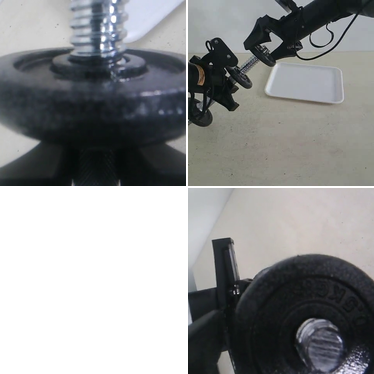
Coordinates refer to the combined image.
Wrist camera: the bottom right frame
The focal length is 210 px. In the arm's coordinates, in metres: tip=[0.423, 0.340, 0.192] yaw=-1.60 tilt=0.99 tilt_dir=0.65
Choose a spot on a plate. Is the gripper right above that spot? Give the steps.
Plate: pixel (314, 290)
Spot straight below the gripper: (307, 324)
Error right in the picture ≈ 0.017 m
Error up in the picture ≈ 0.014 m
Picture right, in the arm's axes = (cos(yaw), sin(yaw)) = (cos(-1.60), sin(-1.60)) = (-0.029, -1.000)
Picture up, in the arm's axes = (-sin(yaw), cos(yaw)) = (1.000, -0.029)
Move = error right × picture right + error up × picture up = 0.017 × (-0.029, -1.000) + 0.014 × (1.000, -0.029) = (0.014, -0.017) m
New position = tip + move = (0.423, 0.340) + (0.014, -0.017) = (0.437, 0.323) m
Distance to move = √(0.014² + (-0.017)²) = 0.022 m
Lined up (within 0.02 m)? 0.022 ≥ 0.02, so no
